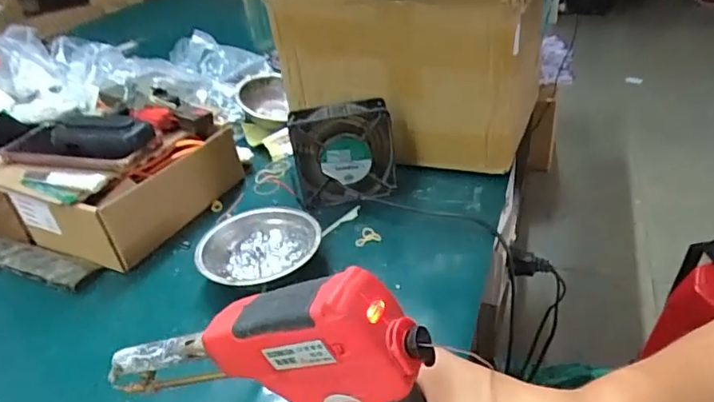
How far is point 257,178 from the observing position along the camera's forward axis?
2.472 ft

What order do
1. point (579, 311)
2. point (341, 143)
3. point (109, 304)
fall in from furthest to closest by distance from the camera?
point (579, 311) > point (341, 143) > point (109, 304)

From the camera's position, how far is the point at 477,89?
69.1 centimetres

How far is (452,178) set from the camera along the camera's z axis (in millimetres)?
712

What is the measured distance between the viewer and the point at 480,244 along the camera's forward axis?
2.027ft

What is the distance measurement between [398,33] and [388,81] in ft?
0.259

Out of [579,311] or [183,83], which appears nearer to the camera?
[183,83]

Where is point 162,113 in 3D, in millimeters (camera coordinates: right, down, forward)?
(-234, -106, 678)

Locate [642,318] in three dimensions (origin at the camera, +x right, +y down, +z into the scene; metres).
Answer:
(0.757, 0.310, 1.353)

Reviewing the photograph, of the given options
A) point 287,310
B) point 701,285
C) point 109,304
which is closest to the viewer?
point 287,310

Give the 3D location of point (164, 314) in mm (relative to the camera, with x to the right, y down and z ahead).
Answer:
(-192, 114, 557)

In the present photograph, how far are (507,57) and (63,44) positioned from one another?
2.384 ft

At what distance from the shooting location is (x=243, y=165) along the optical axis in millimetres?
776

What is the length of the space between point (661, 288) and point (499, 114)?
110.5cm

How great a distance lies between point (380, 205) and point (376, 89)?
17.2 centimetres

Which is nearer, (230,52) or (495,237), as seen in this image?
(495,237)

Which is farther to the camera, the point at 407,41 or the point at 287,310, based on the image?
the point at 407,41

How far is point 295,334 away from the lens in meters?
0.205

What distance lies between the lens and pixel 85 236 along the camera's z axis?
0.615m

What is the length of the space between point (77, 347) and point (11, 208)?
22.6 centimetres

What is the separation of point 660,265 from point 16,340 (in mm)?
1518

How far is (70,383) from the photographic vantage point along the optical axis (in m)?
0.487

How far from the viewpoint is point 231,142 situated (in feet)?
2.377
